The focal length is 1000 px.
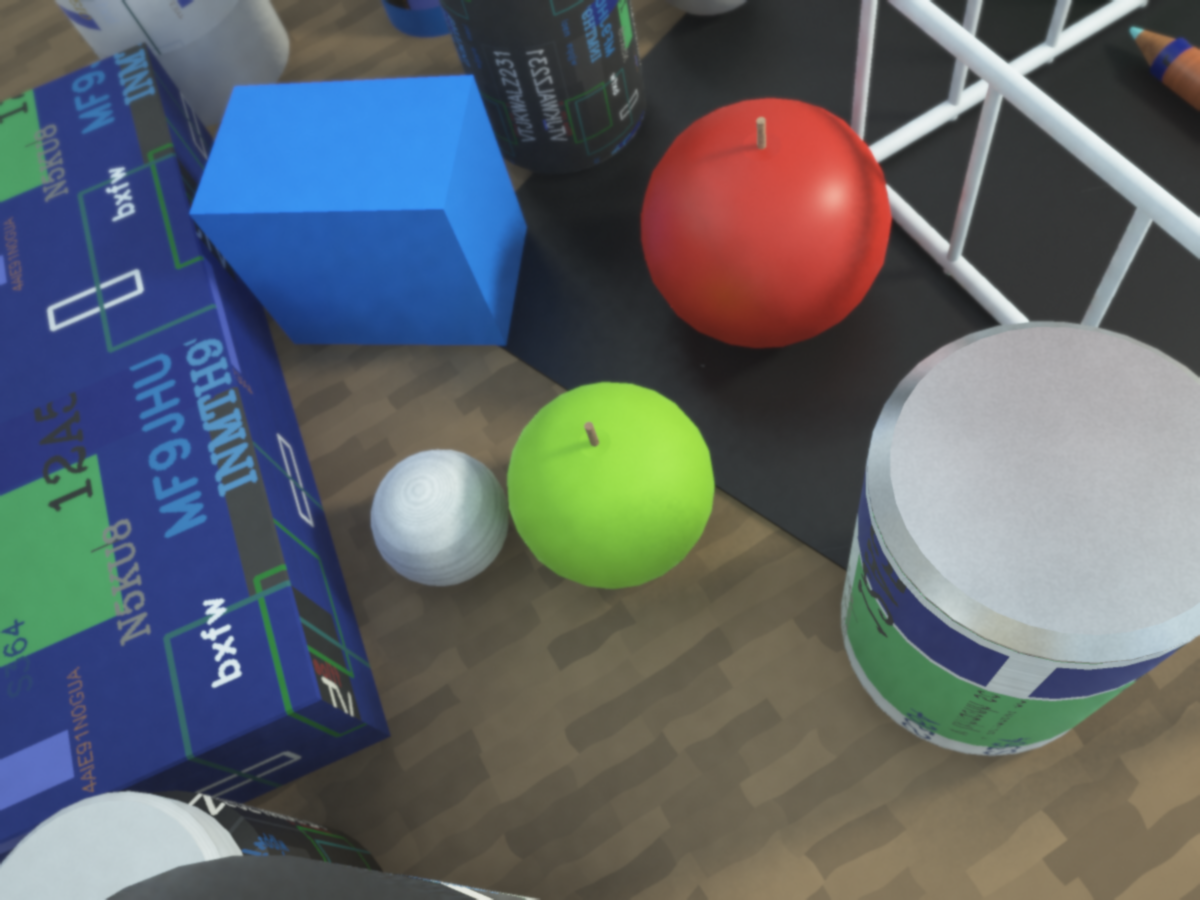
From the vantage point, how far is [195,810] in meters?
0.215

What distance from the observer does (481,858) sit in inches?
11.30

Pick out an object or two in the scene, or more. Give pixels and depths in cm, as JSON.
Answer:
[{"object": "can", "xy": [1025, 534], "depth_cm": 19.0}]

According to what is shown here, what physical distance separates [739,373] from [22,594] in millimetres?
232

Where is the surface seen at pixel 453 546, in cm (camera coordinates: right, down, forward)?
(-4.3, 2.9, 29.5)

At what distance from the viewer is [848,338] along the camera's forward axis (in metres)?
0.341

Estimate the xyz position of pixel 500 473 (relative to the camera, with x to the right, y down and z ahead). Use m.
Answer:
(-0.034, 0.008, 0.341)

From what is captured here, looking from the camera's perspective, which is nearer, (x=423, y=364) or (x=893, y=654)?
(x=893, y=654)

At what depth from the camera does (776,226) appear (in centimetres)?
28.5

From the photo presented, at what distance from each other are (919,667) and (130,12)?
14.74 inches

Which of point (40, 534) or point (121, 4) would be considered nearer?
point (40, 534)

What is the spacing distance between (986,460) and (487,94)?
241mm

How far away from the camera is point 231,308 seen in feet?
1.124

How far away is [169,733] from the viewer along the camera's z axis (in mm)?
262

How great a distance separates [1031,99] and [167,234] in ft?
0.900

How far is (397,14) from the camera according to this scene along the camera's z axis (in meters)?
0.439

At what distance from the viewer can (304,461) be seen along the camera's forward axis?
1.144ft

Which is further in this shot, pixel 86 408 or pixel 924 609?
pixel 86 408
